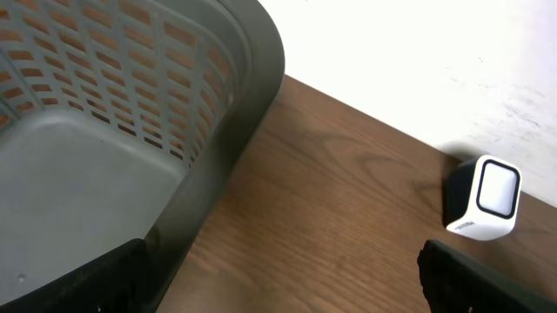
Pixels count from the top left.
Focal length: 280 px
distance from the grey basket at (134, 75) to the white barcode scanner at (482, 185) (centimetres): 50
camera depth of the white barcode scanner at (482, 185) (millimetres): 438
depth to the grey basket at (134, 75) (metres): 0.25
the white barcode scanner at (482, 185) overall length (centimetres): 14
